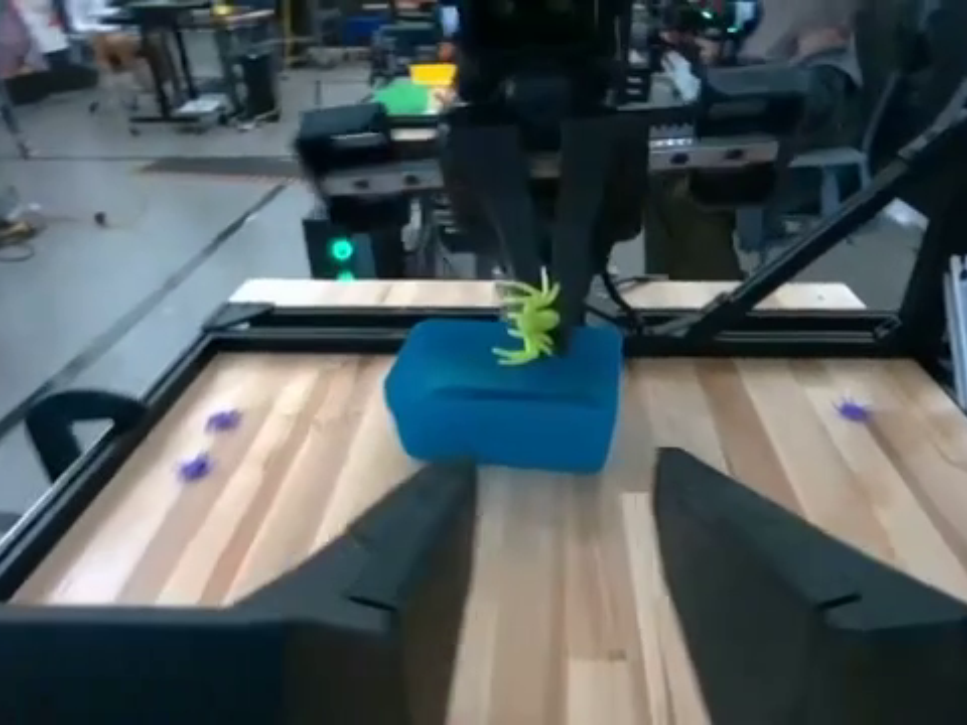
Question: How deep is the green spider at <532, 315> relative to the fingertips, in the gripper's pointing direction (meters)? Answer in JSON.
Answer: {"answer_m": 0.103}

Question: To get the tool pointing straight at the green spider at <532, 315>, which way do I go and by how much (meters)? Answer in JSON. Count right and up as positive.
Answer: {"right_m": -0.004, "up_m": 0.001}

